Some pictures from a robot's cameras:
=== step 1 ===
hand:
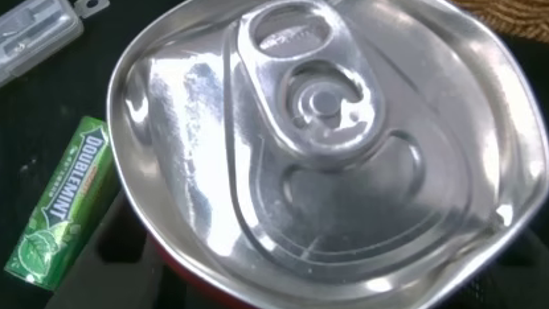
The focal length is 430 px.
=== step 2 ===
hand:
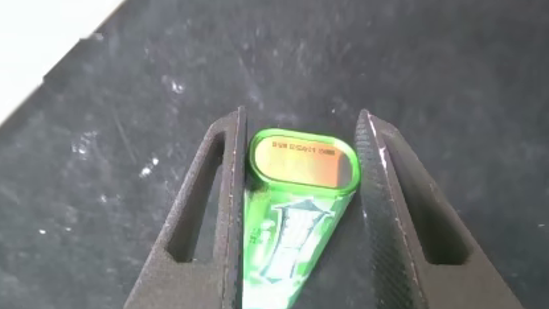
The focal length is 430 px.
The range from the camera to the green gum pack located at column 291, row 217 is 117 mm.
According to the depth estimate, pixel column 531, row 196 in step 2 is 162 mm from the camera.
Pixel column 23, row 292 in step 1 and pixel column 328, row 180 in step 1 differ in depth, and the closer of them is pixel column 328, row 180 in step 1.
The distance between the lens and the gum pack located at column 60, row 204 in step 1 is 196 mm.
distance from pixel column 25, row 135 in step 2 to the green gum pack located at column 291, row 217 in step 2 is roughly 128 mm
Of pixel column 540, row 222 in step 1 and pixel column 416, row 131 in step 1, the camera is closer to pixel column 416, row 131 in step 1.
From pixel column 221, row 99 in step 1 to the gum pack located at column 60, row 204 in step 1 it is 141 mm.
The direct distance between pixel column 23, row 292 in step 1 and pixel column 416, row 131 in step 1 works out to 202 mm.
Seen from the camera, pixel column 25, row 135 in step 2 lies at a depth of 178 mm.
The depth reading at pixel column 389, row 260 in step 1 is 82 mm.
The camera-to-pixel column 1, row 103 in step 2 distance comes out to 167 mm.
